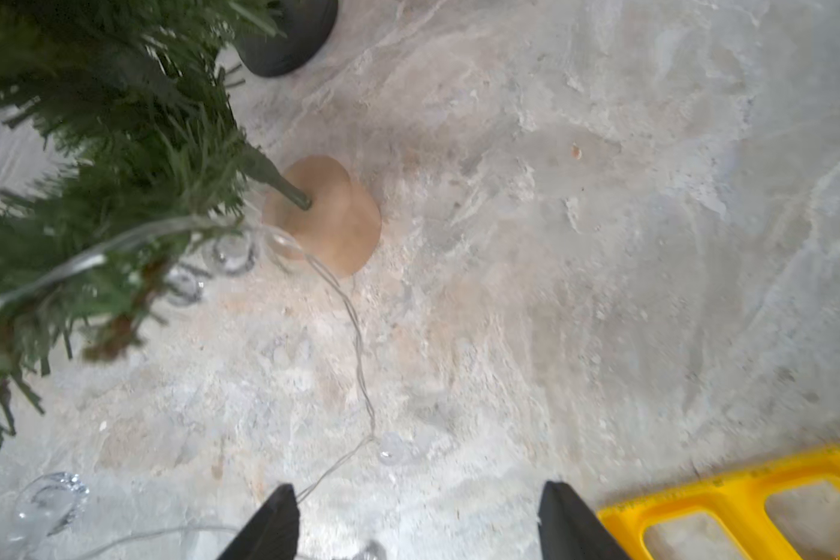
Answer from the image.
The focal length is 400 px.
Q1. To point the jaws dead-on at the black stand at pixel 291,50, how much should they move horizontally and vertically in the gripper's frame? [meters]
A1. 0.13 meters left, then 0.09 meters up.

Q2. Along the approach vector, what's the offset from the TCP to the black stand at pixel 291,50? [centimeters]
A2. 39 centimeters.

